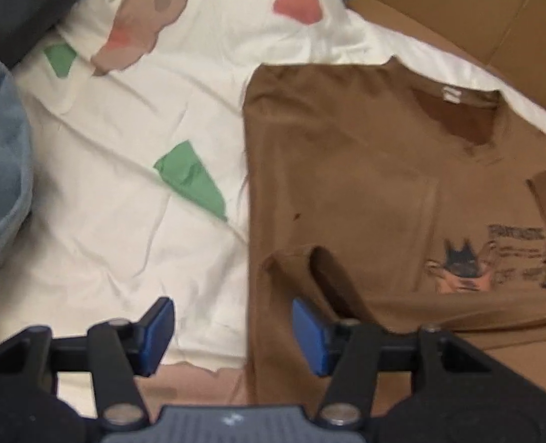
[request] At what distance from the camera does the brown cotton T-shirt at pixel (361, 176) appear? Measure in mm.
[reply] The brown cotton T-shirt at pixel (361, 176) sits about 315 millimetres away.
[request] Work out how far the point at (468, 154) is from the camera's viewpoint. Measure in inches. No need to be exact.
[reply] It's 15 inches away.
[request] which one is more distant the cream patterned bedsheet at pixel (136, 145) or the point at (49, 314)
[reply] It's the cream patterned bedsheet at pixel (136, 145).
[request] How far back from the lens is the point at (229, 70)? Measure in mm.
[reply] It's 333 millimetres away.
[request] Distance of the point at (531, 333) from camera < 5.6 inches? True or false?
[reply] False
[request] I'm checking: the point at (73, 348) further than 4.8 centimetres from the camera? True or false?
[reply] True
